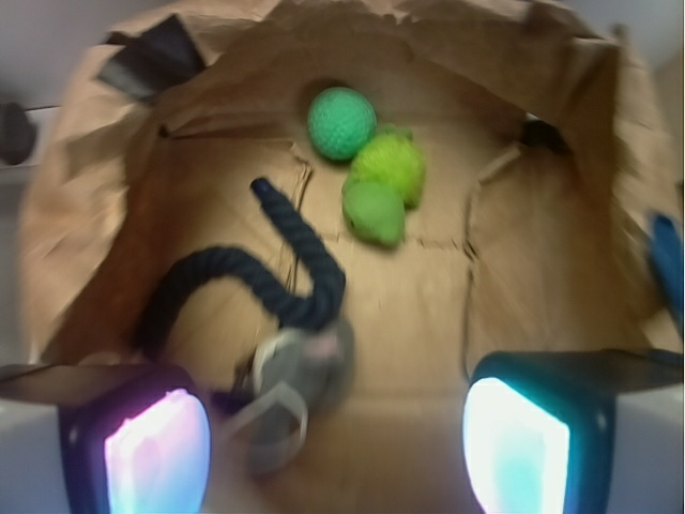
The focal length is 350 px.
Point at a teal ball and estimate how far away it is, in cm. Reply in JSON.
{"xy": [343, 122], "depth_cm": 20.0}
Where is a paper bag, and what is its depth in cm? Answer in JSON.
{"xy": [86, 214], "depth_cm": 12.0}
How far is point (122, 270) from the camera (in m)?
0.203
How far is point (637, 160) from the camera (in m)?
0.121
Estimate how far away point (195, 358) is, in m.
0.207
